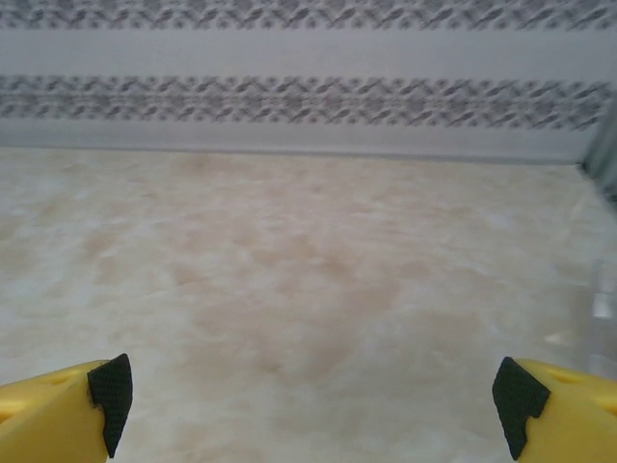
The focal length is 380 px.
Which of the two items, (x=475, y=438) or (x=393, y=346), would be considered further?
(x=393, y=346)

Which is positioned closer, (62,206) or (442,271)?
(442,271)

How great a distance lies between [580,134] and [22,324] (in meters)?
0.743

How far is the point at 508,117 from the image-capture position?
1.795 ft

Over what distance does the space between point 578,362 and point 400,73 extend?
1.314 feet

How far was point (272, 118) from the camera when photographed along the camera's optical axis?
58.1 cm

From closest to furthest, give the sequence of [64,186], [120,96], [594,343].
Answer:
1. [594,343]
2. [64,186]
3. [120,96]

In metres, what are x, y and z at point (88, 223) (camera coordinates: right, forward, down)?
(-0.278, 0.475, -0.016)

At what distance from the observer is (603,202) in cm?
48.3

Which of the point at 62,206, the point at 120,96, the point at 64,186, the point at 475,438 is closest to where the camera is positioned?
the point at 475,438

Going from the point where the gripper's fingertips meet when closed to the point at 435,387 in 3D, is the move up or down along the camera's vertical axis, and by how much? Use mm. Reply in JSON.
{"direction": "down", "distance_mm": 90}

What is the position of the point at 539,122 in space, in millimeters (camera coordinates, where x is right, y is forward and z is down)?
(337, 548, -165)

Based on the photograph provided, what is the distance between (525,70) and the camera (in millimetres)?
503

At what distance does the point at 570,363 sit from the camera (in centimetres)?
32.3

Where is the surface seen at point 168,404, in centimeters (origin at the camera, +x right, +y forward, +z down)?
(-11.4, 30.5, 13.7)

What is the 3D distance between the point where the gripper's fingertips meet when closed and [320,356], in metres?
0.251

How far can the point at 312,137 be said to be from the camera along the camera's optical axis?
1.954 ft

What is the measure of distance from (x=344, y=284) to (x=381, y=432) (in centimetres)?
14.8

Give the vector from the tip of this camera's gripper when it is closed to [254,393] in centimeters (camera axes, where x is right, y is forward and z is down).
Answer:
(-4.6, 21.7, 9.4)

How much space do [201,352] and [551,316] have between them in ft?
1.082

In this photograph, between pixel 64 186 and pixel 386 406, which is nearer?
pixel 386 406

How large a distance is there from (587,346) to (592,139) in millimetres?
365

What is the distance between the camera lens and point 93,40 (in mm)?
527

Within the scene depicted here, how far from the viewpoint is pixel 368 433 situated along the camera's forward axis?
0.285 metres

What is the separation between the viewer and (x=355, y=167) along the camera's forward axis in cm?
55.4

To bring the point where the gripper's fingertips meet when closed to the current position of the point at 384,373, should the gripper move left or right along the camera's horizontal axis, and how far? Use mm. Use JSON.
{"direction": "right", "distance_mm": 63}

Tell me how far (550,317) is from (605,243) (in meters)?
0.147
